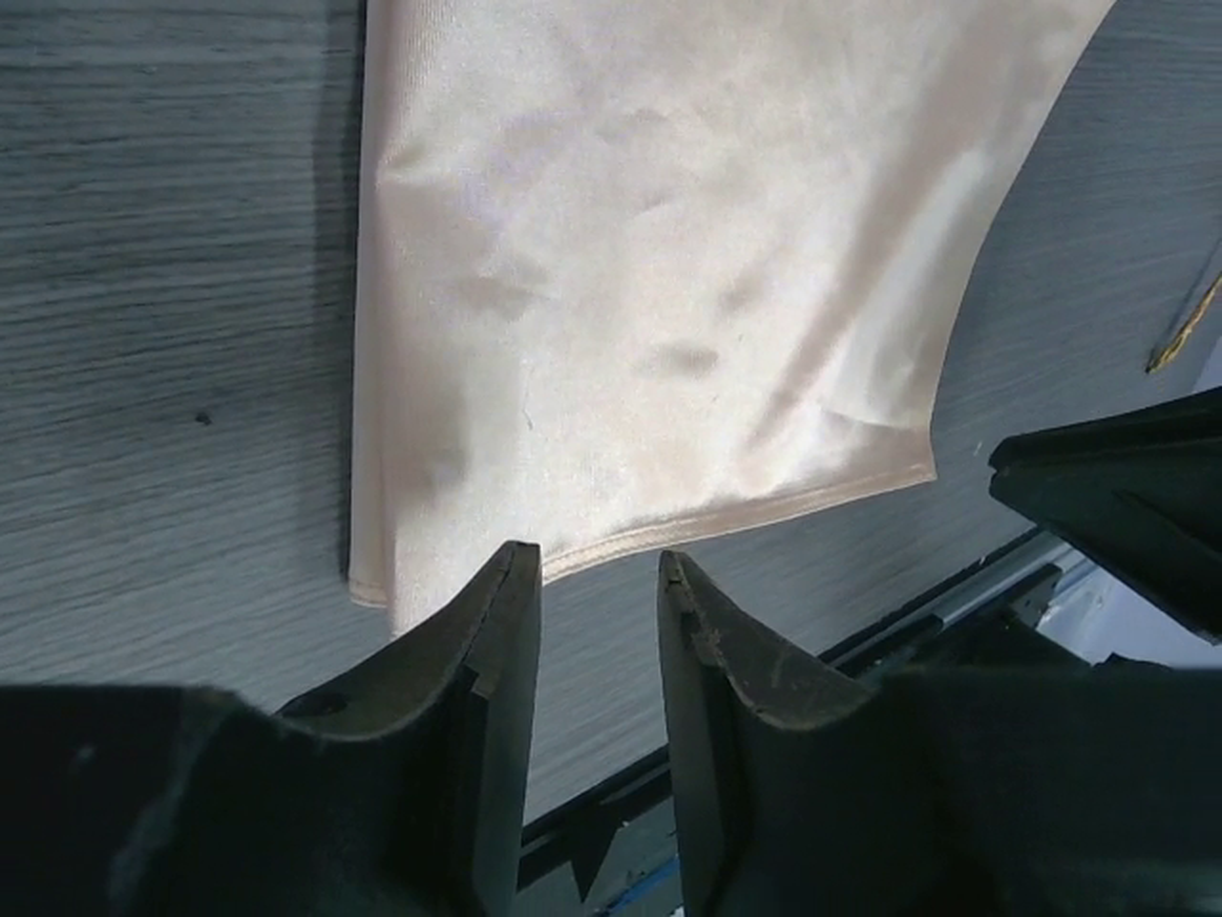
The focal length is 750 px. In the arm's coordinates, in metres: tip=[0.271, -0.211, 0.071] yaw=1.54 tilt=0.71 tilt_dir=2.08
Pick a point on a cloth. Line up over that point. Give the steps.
Cloth: pixel (673, 234)
Where the gripper would land: (461, 441)
Error right in the image ≈ 0.066 m
Error up in the image ≈ 0.043 m
Image right, in the arm's axes = (cos(yaw), sin(yaw)) = (cos(1.54), sin(1.54)) = (0.031, 1.000)
Image up, in the arm's axes = (-sin(yaw), cos(yaw)) = (-1.000, 0.031)
Move = error right × image right + error up × image up = 0.066 × (0.031, 1.000) + 0.043 × (-1.000, 0.031) = (-0.041, 0.067) m
Goal = tip + move = (0.271, -0.211) + (-0.041, 0.067) = (0.230, -0.144) m
Length of the move = √((-0.041)² + 0.067²) = 0.079 m
Lined up before the move (within 0.02 m)? 0.079 ≥ 0.02, so no
